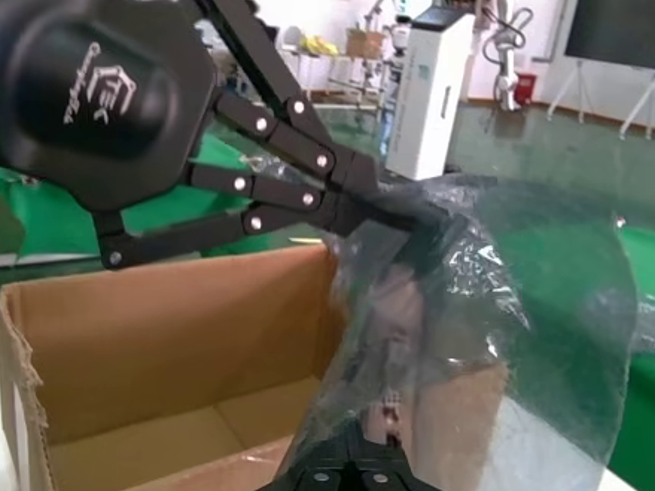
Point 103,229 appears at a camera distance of 20.8 cm.
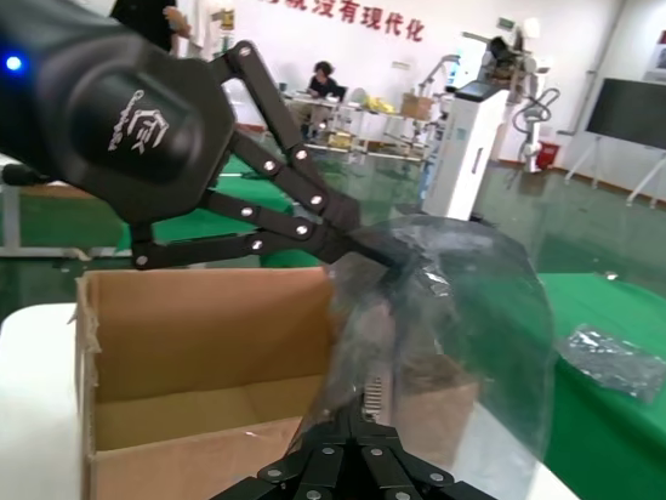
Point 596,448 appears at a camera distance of 81.3 cm.
